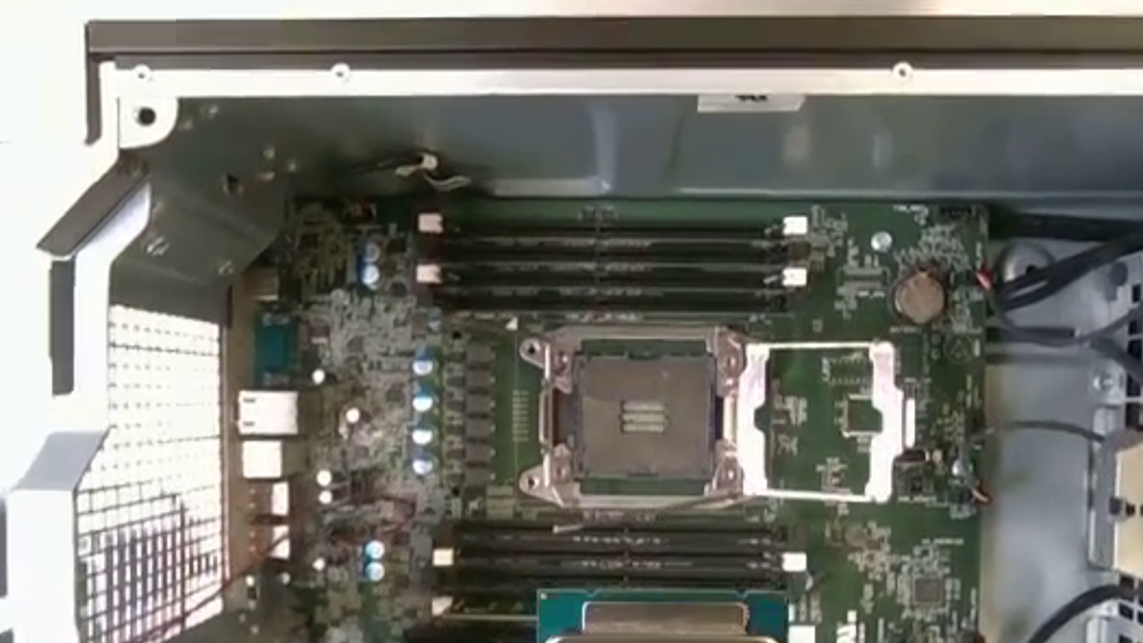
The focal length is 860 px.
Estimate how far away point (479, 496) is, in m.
0.365
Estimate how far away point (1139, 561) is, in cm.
27.9
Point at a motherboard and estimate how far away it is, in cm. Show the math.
Location: (676, 398)
Edge pixels: (296, 488), (979, 478)
Apparent size = sqrt((979 - 296)**2 + (488 - 478)**2) = 683 px
Actual size ~ 28.5 cm
Depth = focal length * actual size / apparent size = 860 * 28.5 / 683 = 35.9 cm
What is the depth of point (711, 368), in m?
0.357
